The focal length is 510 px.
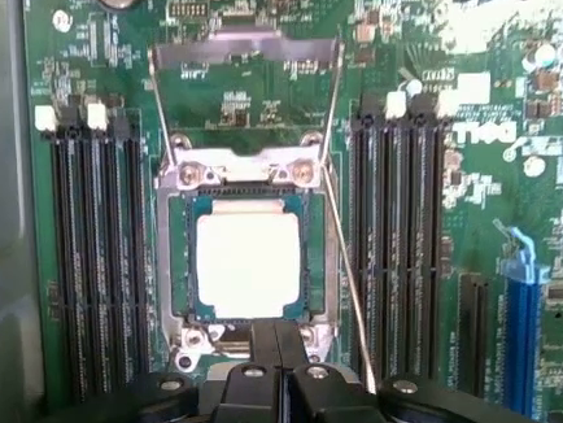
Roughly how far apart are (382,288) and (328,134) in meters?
0.072

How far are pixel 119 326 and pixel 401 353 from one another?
0.401ft

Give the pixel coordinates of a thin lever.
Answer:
(345, 258)

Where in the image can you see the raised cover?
(244, 40)

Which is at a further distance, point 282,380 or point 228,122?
point 228,122

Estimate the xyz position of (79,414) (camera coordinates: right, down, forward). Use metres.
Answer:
(-0.037, 0.037, 0.091)

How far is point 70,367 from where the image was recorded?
8.63 inches

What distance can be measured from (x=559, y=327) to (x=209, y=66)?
0.616 feet

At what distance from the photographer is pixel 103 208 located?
20.7cm

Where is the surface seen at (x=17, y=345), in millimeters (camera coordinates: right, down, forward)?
(-110, 56, 204)

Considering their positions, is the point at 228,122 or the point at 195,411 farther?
the point at 228,122

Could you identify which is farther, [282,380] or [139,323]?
[139,323]

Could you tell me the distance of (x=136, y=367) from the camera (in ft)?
0.728

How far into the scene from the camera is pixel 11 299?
7.61 inches

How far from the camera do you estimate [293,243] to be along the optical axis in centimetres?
21.1

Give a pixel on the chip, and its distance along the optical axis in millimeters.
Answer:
[249, 258], 210 millimeters

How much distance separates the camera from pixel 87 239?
0.209 meters

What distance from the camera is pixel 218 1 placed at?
202 millimetres

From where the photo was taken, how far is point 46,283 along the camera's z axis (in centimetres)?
21.2
